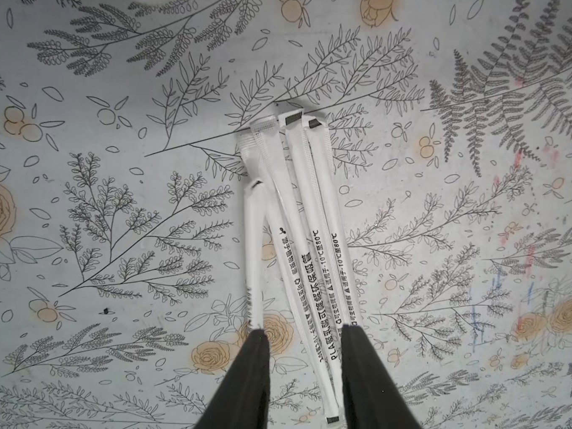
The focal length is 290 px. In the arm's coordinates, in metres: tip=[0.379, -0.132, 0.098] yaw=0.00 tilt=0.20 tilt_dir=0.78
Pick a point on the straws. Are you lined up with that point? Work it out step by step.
Straws: pixel (308, 208)
Where the gripper would land: (283, 219)
Offset right in the image ≈ 0.015 m
Offset up in the image ≈ 0.006 m
Image right, in the arm's axes = (cos(yaw), sin(yaw)) = (cos(0.00), sin(0.00)) = (1.000, 0.000)
Image up, in the arm's axes = (-sin(yaw), cos(yaw)) = (0.000, 1.000)
Move = offset right × image right + offset up × image up = 0.015 × (1.000, 0.000) + 0.006 × (0.000, 1.000) = (0.015, 0.006) m
Goal = tip + move = (0.379, -0.132) + (0.015, 0.006) = (0.394, -0.126) m
Distance to move = √(0.015² + 0.006²) = 0.016 m
Lined up (within 0.02 m)? 0.016 < 0.02, so yes
